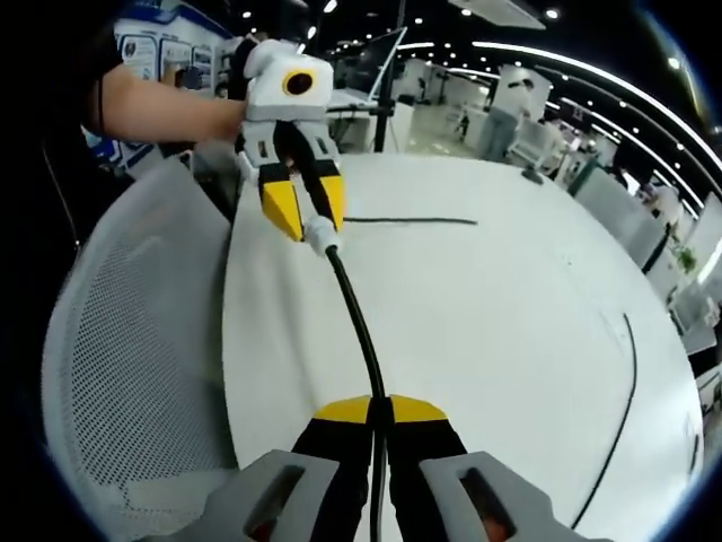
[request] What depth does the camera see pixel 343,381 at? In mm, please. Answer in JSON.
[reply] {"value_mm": 206}
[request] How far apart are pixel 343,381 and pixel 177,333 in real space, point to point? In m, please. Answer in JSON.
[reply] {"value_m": 0.178}
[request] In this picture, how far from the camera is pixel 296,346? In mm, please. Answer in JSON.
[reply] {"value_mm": 225}
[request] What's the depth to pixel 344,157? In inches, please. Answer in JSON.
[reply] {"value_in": 22.7}
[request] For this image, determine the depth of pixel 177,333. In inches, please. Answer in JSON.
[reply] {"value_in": 7.1}
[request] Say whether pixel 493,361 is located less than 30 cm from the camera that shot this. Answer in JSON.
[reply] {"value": true}
